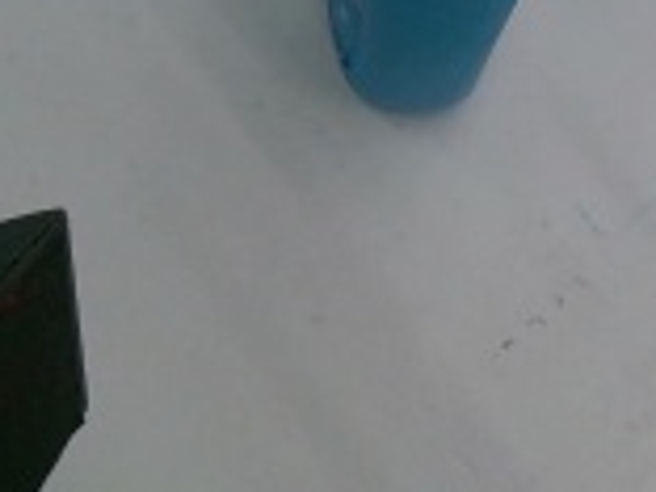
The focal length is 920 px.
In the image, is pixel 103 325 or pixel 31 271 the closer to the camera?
pixel 31 271

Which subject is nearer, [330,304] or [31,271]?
[31,271]

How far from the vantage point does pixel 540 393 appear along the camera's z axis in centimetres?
26.2

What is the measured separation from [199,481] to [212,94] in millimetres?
113

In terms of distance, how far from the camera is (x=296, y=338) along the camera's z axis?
0.264 meters

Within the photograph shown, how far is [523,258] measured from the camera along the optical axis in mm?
271

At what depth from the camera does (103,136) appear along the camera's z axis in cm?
27.5

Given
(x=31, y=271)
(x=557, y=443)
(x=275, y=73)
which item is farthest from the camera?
(x=275, y=73)

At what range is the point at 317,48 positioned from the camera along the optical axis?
28.4 cm

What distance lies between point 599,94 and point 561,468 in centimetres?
11.6

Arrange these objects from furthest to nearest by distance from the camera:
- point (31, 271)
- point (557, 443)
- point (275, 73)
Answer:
point (275, 73) > point (557, 443) > point (31, 271)

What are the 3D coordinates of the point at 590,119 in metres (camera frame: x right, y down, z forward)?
(0.083, -0.040, 0.282)

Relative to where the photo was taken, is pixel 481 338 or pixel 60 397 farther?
pixel 481 338

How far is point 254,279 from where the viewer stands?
0.877 ft

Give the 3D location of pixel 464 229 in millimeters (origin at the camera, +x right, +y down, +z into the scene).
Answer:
(41, -5, 272)

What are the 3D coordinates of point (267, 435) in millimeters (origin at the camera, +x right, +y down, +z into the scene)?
(-16, 52, 258)

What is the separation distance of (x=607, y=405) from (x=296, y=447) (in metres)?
0.090

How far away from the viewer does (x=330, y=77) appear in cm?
28.1

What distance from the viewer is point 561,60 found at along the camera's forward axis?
0.286 meters

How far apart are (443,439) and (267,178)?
92 millimetres

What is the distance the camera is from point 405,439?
0.259 meters

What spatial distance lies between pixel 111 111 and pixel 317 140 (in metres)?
0.062

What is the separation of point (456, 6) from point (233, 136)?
0.301 ft
